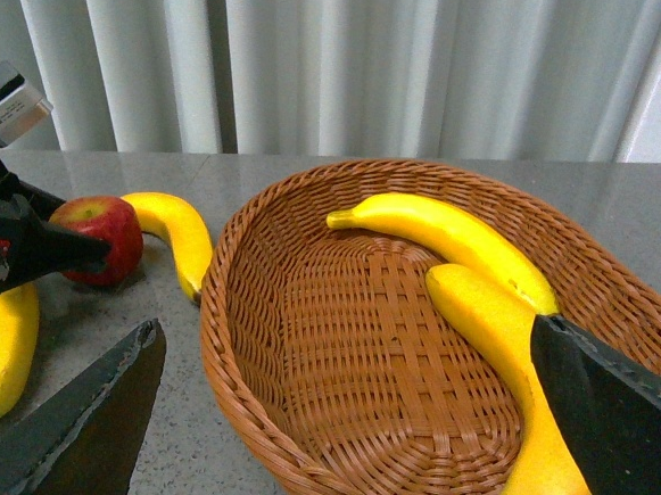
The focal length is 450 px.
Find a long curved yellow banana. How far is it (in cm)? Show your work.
Location: (431, 222)
Opposite edges: (360, 203), (547, 280)
Size in pixels = sqrt((547 - 360)^2 + (280 - 203)^2) = 202 px
Actual size ≈ 15.9 cm
Depth = focal length * actual size / size in pixels = 450 * 15.9 / 202 = 35.4 cm
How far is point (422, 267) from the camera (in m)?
0.373
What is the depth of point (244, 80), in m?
0.591
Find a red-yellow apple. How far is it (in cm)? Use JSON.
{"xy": [104, 216], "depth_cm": 35.2}
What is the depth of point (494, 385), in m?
0.270
